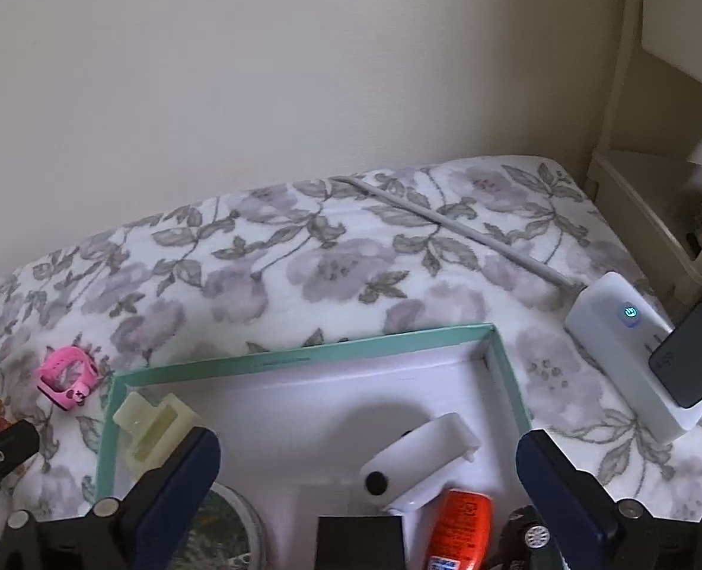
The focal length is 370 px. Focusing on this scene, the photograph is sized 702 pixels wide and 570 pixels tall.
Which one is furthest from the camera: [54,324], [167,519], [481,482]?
[54,324]

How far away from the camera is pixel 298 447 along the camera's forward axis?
0.590 ft

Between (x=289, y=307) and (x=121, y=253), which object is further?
(x=121, y=253)

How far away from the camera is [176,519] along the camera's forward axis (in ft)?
0.23

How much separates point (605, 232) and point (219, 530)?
0.36 metres

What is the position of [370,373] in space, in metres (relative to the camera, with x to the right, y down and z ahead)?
(0.011, 0.050, 0.204)

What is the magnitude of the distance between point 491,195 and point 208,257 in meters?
0.25

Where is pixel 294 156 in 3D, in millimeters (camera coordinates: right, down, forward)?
(-57, -131, 351)

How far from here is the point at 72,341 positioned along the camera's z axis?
249 mm

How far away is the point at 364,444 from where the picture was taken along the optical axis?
178mm

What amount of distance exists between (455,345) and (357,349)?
55 mm

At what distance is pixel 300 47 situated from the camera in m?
0.28

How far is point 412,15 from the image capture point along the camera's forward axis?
0.864 feet

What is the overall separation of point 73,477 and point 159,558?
7.83 inches

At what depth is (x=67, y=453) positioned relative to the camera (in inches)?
7.28

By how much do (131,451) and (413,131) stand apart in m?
0.36

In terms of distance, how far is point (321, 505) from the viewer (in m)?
0.16

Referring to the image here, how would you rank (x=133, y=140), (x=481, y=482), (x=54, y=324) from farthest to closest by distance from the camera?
1. (x=133, y=140)
2. (x=54, y=324)
3. (x=481, y=482)

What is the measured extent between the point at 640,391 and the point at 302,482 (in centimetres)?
20.2

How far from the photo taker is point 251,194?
34.3cm

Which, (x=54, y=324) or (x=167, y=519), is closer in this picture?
(x=167, y=519)

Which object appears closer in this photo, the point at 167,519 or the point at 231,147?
the point at 167,519

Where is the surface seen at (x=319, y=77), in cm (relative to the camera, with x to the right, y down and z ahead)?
(-3.1, -19.4, 30.0)
